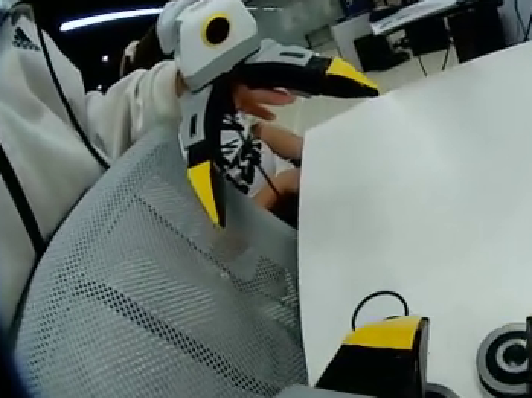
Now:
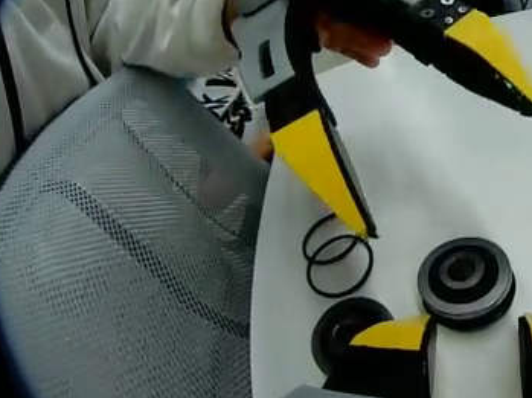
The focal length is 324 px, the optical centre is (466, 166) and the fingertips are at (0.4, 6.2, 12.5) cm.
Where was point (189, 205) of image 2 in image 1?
[228, 280]
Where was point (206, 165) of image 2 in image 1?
[235, 234]
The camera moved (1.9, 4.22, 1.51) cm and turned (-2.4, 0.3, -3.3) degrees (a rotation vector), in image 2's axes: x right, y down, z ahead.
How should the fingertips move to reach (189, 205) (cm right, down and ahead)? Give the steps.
Same point in image 1: (228, 280)
Lens distortion: too large to triangulate
Estimated depth ≈ 18.5 cm
Right of the camera ≈ -21.9 cm
Down from the camera ≈ 3.0 cm
Offset = (right, down, depth) − fingertips = (-21.9, 3.0, 18.5) − (0.4, 6.2, 12.5) = (-22.3, -3.2, 6.0) cm
Between the fingers? no
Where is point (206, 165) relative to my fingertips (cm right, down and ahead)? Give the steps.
Same point in image 1: (235, 234)
Lens distortion: too large to triangulate
Estimated depth ≈ 22.2 cm
Right of the camera ≈ -23.4 cm
Down from the camera ≈ -0.1 cm
Offset = (right, down, depth) − fingertips = (-23.4, -0.1, 22.2) − (0.4, 6.2, 12.5) = (-23.8, -6.3, 9.7) cm
Between the fingers? no
